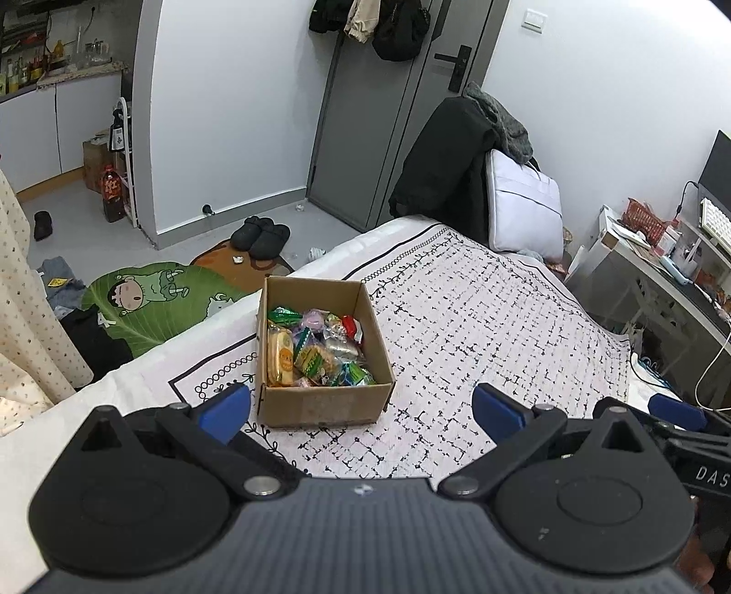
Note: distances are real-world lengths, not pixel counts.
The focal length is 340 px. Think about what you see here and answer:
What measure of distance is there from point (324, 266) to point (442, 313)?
24.8 centimetres

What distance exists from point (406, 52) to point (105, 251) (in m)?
1.528

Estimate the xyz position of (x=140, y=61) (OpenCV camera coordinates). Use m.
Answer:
(-0.826, -0.904, 0.807)

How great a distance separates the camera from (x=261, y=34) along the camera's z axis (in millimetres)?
1007

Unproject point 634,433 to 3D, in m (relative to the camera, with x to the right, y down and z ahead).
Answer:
(0.074, 0.035, 0.066)

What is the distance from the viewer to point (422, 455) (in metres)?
0.409

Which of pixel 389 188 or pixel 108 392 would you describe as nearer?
pixel 108 392

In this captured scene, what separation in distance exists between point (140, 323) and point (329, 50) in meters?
1.460

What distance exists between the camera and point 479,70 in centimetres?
102.0

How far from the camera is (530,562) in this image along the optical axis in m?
0.037

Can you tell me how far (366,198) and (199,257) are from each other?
837mm

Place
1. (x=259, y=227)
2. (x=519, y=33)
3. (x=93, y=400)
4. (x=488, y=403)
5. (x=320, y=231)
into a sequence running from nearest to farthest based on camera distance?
(x=488, y=403), (x=93, y=400), (x=519, y=33), (x=259, y=227), (x=320, y=231)

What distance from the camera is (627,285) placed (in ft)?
3.096

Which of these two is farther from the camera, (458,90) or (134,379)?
(458,90)

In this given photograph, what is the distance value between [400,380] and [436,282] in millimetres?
278

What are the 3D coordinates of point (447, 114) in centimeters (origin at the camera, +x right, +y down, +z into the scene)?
(23.0, -51.8, 79.7)

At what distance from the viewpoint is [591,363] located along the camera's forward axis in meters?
0.594

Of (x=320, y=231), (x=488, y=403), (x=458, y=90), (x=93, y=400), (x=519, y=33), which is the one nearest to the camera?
(x=488, y=403)

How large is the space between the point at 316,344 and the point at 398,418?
0.505 ft

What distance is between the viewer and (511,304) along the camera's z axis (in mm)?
703

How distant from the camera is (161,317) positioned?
100.5cm

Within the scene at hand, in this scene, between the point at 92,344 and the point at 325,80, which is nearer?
the point at 92,344

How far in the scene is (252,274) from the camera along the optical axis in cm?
127.7
